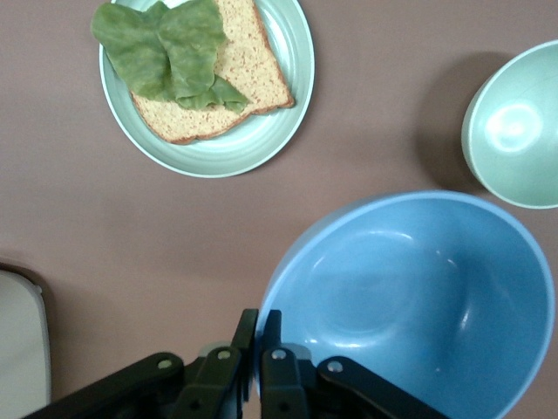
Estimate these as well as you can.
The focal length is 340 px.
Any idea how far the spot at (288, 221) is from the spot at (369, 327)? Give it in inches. 7.3
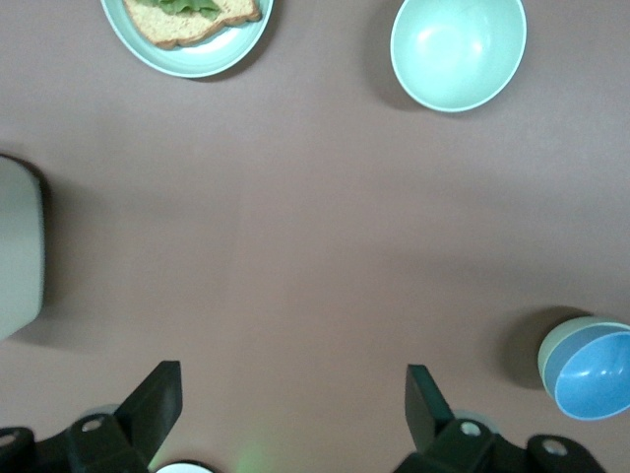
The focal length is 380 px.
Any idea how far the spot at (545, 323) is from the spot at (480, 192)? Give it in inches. 8.5
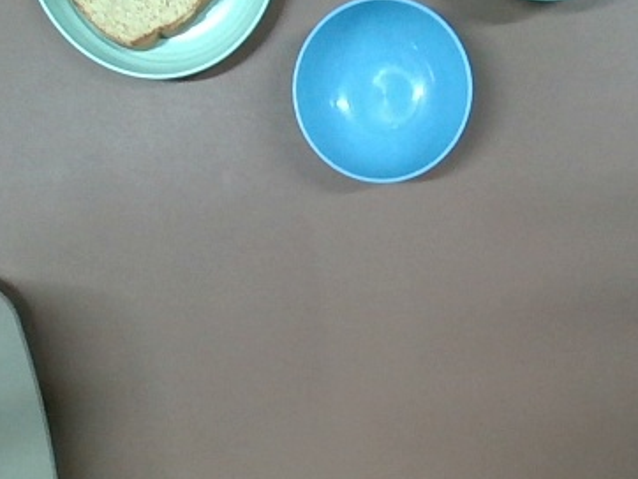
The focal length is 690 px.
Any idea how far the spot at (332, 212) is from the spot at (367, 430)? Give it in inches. 8.0
